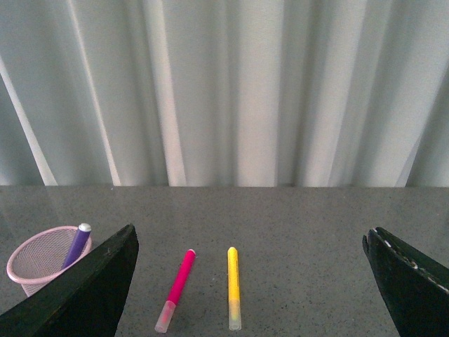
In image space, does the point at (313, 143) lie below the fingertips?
no

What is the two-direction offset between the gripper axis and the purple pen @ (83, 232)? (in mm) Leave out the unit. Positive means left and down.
177, 158

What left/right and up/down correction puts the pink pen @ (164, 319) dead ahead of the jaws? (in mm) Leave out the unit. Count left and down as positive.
85, 269

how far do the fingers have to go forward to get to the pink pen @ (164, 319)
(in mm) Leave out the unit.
135

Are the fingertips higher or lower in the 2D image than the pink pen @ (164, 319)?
higher

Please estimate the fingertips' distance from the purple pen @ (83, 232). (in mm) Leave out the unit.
294

